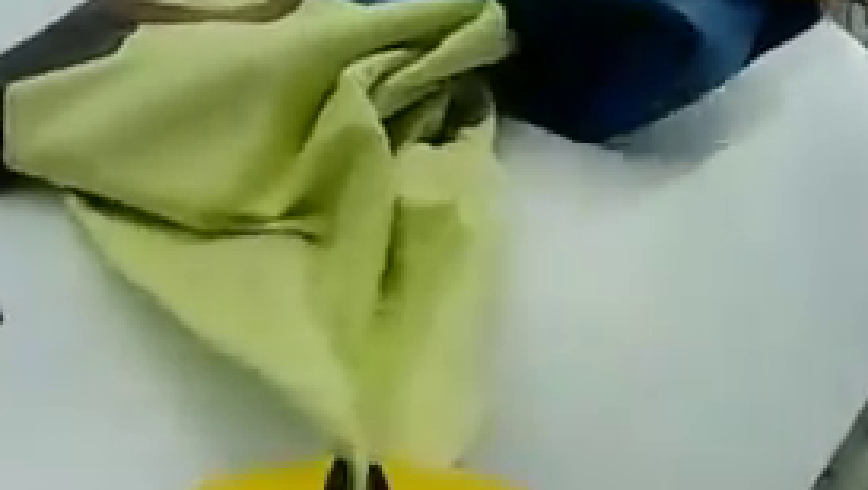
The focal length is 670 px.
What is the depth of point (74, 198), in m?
0.27
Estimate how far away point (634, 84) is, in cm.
32.9
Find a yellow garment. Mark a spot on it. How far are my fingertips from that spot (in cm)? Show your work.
Where the fingertips would meet: pixel (335, 441), depth: about 12.4 cm
Yellow garment: pixel (287, 176), depth: about 27.1 cm
Ahead = object depth - fingertip depth = 27.1 - 12.4 = 14.7 cm
Right of the fingertips: about -2.2 cm
Down from the fingertips: about -5.2 cm
Total distance = sqrt(ahead^2 + right^2 + down^2) = sqrt(14.7^2 + (-2.2)^2 + (-5.2)^2) = 15.7 cm
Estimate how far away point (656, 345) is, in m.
0.25
